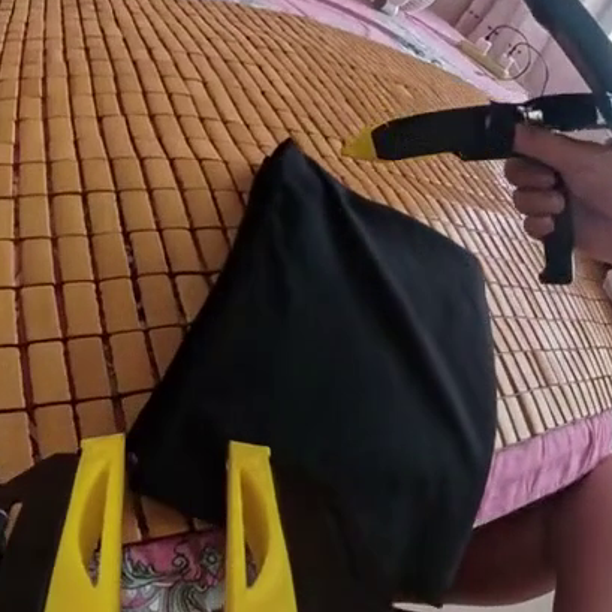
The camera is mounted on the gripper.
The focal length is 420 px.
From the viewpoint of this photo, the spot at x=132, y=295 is 26.3cm away.
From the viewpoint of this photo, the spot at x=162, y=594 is 18.9cm away.
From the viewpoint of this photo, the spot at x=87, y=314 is 24.0cm away.
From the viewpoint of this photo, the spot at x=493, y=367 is 38.8cm away.
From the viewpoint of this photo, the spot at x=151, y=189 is 33.1cm away.
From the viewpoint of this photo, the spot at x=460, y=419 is 32.4cm away.
